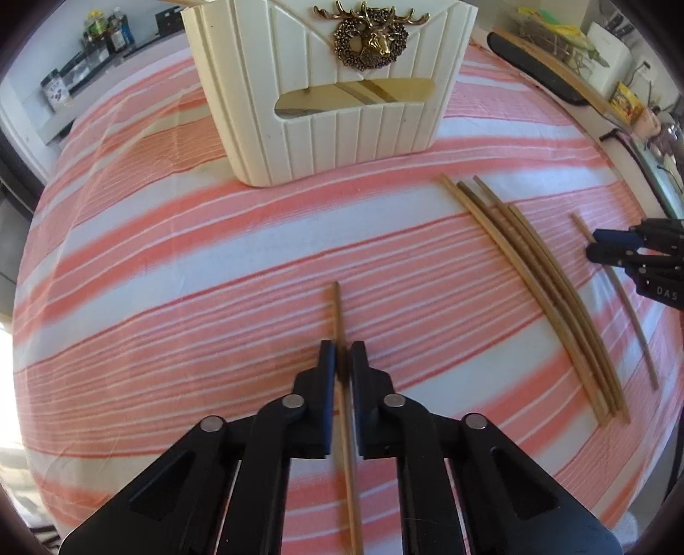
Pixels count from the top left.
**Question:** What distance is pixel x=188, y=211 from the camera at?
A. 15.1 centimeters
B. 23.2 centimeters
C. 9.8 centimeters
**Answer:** A.

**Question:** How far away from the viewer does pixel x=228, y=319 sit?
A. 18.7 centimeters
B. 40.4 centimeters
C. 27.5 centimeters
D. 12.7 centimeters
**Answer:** D.

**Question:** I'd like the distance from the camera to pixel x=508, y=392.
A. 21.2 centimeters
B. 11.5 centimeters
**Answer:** B.

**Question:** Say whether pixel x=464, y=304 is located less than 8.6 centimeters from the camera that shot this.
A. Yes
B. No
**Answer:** B.

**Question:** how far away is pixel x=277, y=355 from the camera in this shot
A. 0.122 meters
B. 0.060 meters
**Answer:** A.

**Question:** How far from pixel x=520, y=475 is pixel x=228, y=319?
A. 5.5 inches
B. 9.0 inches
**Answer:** A.

